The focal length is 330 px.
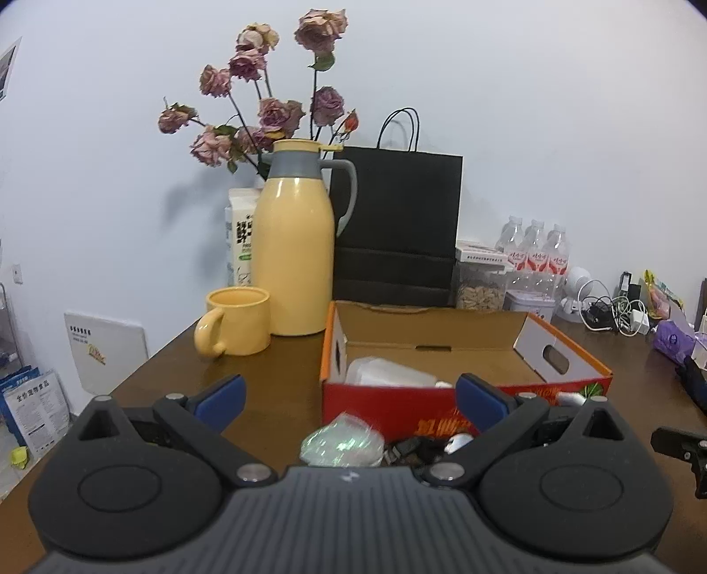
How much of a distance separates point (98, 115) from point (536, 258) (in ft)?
4.23

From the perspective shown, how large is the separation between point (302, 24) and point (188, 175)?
515mm

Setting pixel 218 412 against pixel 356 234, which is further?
pixel 356 234

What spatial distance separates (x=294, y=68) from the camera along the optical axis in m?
0.63

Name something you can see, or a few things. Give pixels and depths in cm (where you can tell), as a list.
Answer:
- shiny crumpled bag (343, 444): 22.3 cm
- open red-and-orange cardboard box (464, 411)
- yellow thermos (294, 247): 48.9 cm

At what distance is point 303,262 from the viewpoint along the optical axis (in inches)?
19.67

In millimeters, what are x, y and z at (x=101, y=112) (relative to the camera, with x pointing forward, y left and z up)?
(668, 760, 556)

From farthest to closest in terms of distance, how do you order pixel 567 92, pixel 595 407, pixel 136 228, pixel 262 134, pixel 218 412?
pixel 136 228 → pixel 567 92 → pixel 262 134 → pixel 218 412 → pixel 595 407

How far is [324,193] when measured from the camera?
0.51 m

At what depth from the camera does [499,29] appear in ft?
1.82

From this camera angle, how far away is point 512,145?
648 mm

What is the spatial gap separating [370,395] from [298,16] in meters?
0.84

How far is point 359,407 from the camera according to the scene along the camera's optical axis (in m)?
0.27

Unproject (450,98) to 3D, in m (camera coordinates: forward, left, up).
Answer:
(0.631, -0.225, 0.446)

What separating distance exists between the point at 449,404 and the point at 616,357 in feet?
1.57

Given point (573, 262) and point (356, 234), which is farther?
point (573, 262)

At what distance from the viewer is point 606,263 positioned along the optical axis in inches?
27.66

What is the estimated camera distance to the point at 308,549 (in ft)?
0.13
